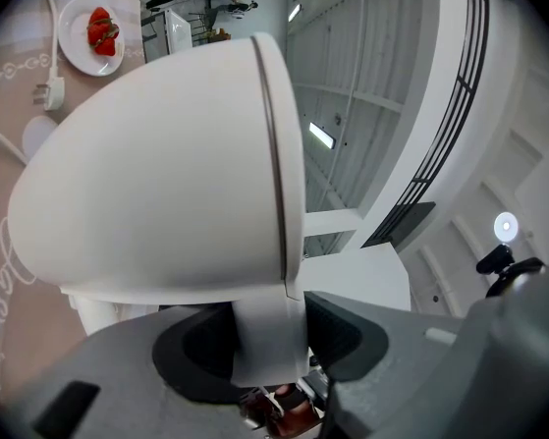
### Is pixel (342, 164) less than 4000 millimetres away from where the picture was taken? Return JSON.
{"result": true}

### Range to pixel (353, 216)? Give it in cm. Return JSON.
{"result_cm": 203.6}

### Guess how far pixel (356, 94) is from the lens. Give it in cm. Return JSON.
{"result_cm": 158.4}

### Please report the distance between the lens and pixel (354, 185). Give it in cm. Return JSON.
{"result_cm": 243.9}

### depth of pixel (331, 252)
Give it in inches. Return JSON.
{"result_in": 120.1}

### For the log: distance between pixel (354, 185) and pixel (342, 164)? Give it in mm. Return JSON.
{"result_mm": 535}

